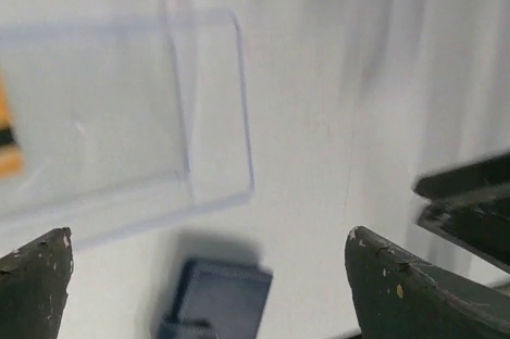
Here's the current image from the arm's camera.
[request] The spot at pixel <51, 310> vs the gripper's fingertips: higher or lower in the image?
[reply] lower
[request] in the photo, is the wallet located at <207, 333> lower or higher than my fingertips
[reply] lower
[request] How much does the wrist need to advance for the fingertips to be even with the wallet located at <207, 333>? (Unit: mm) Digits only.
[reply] 40
